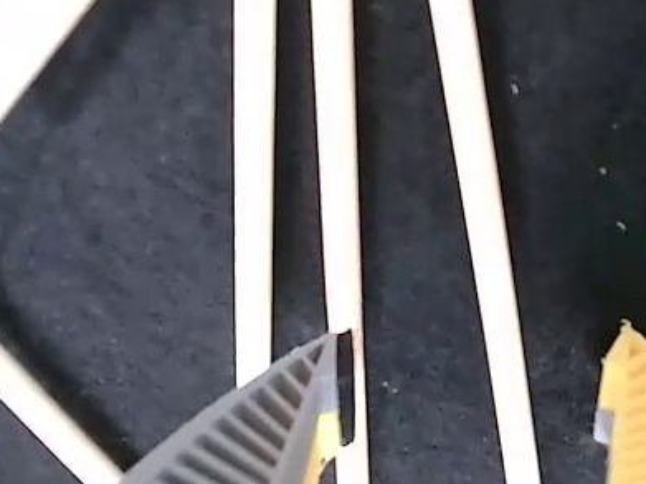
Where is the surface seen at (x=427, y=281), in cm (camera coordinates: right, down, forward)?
(1.7, 0.7, 12.4)

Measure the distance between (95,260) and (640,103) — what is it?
0.308ft

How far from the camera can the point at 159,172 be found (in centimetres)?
12.8

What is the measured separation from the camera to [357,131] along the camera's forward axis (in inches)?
4.65

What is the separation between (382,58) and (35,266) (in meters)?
0.072

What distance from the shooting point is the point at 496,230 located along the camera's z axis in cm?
11.7

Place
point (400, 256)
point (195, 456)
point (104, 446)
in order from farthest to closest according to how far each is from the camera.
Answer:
point (104, 446), point (400, 256), point (195, 456)

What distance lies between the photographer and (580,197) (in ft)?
0.374

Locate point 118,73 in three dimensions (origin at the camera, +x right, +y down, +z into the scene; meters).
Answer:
(-0.033, -0.027, 0.124)

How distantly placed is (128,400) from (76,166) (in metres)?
0.044

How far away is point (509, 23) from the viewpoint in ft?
0.356

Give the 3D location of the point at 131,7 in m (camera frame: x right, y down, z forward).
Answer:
(-0.029, -0.036, 0.120)

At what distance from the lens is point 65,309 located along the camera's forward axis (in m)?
0.140

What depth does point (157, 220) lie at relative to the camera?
0.130 m

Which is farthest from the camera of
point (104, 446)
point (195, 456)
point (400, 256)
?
point (104, 446)

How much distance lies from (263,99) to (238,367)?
48 mm

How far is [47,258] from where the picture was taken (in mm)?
137

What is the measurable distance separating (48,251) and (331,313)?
0.168 ft

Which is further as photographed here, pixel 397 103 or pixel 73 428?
pixel 73 428

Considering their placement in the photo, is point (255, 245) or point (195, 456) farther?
point (255, 245)

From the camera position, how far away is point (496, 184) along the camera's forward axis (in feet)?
0.377
